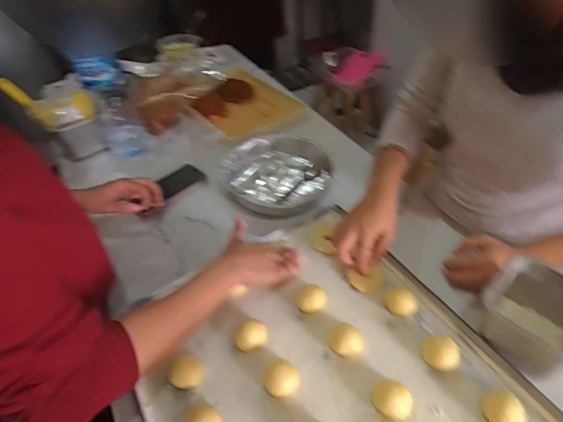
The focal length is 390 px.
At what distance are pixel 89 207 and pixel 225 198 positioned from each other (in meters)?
0.24

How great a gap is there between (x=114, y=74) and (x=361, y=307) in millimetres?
623

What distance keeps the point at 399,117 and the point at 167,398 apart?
56.9cm

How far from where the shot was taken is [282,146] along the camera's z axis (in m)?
0.83

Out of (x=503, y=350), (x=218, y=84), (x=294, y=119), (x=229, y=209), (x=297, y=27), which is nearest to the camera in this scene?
(x=503, y=350)

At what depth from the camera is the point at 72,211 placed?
391mm

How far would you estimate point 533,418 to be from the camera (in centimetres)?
44.3

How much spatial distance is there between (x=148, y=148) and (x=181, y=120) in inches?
4.13

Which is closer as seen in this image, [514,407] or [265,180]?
[514,407]

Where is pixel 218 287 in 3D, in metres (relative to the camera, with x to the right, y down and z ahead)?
(-0.076, 0.092, 0.479)

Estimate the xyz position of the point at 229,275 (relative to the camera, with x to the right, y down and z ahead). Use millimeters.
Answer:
(-64, 79, 488)

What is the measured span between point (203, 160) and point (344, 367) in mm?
559

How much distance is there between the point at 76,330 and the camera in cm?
35.9

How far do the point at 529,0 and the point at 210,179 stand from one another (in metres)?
0.58

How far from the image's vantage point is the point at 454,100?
0.59 metres

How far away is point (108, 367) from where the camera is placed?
0.39 m

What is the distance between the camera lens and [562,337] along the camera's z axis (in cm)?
51.9

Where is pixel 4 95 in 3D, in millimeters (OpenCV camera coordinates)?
(-557, -234, 828)

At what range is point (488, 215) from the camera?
57.4 centimetres

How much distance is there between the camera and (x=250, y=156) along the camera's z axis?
82.9 cm

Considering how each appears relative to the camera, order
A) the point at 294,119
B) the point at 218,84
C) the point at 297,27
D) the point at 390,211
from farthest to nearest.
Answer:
the point at 297,27
the point at 218,84
the point at 294,119
the point at 390,211

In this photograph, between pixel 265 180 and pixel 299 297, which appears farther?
pixel 265 180
